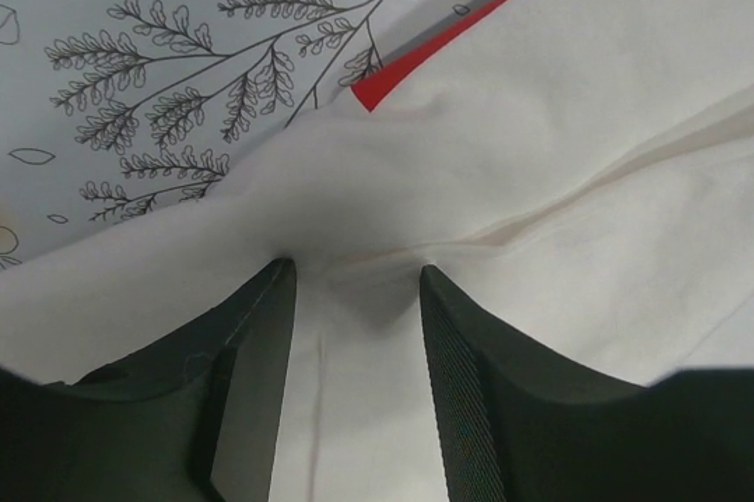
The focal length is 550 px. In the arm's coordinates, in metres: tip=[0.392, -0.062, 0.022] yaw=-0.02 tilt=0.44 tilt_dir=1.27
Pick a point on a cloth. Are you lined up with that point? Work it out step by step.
Cloth: pixel (598, 160)
Where the gripper would land: (352, 268)
Error right in the image: about 0.063 m
Error up in the image: about 0.030 m
Image right, in the arm's axes = (cos(yaw), sin(yaw)) = (cos(-0.02), sin(-0.02)) = (1.000, -0.020)
Image up, in the arm's axes = (-sin(yaw), cos(yaw)) = (0.020, 1.000)
Move = error right * image right + error up * image up = 0.063 * (1.000, -0.020) + 0.030 * (0.020, 1.000) = (0.064, 0.029) m
New position = tip + move = (0.392, -0.062) + (0.064, 0.029) = (0.456, -0.033) m
Length of the move = sqrt(0.064^2 + 0.029^2) = 0.070 m
Lined up (within 0.02 m)? 0.070 >= 0.02, so no
